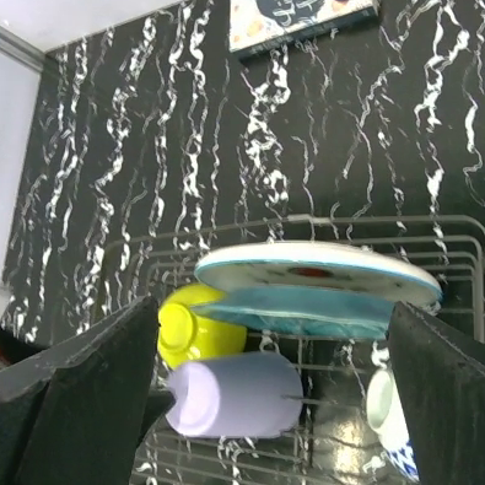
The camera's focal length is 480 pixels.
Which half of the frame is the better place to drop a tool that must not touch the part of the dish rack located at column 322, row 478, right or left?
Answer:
left
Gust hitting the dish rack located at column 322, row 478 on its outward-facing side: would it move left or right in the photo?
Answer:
left
